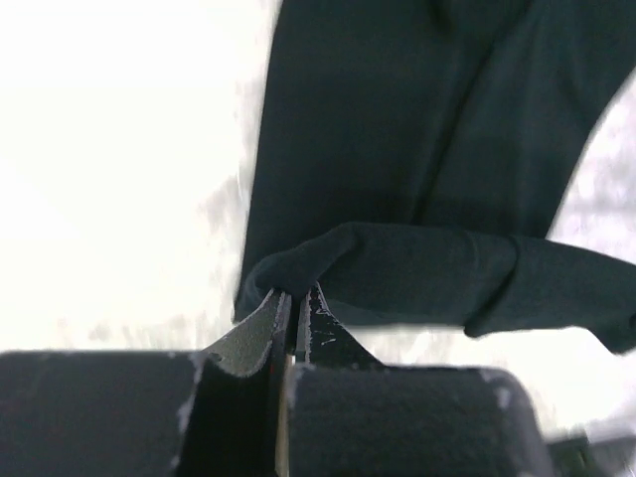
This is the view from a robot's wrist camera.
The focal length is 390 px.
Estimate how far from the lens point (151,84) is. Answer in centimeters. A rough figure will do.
Approx. 22 centimeters
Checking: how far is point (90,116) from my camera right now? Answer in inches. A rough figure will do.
Approx. 9 inches
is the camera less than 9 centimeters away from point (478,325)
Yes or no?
No
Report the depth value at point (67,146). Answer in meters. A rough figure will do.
Approx. 0.22 meters
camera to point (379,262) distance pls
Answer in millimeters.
Approx. 179 millimeters
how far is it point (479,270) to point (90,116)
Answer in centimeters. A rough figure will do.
Approx. 23 centimeters
